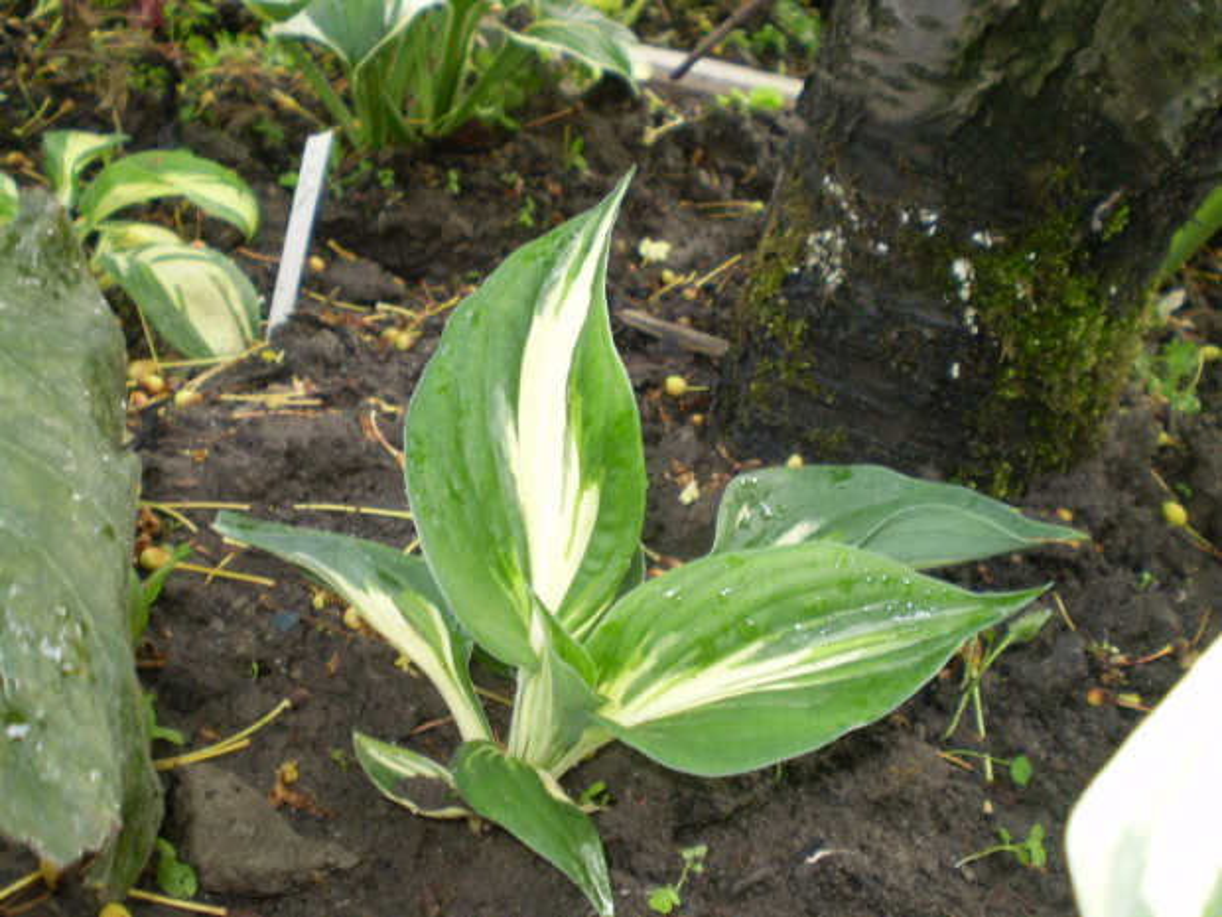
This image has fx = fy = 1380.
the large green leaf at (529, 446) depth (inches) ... 16.0
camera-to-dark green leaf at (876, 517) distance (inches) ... 17.2
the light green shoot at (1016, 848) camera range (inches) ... 17.0
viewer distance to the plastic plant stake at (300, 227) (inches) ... 21.8
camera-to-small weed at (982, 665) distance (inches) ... 18.6
